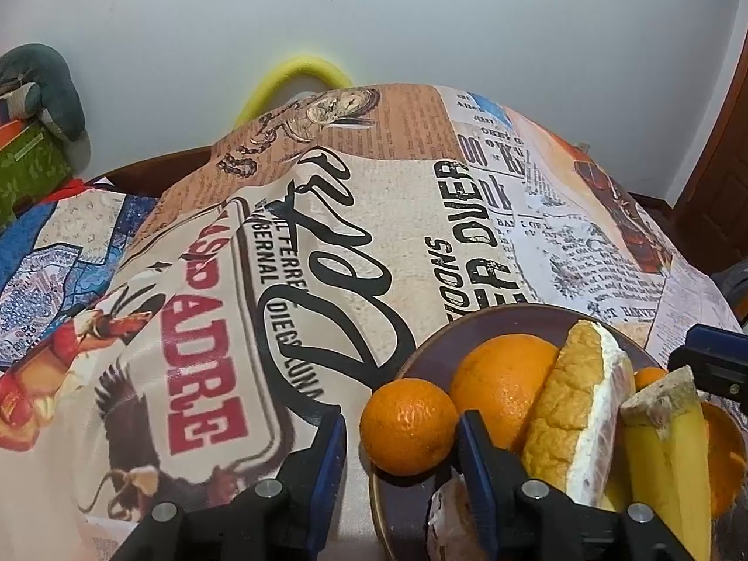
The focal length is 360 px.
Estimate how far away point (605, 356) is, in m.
0.118
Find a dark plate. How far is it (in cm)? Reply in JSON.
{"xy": [398, 505], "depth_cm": 12.8}
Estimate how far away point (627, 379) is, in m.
0.118
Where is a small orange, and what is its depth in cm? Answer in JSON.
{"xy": [408, 418], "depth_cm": 11.7}
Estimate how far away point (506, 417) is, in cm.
12.7
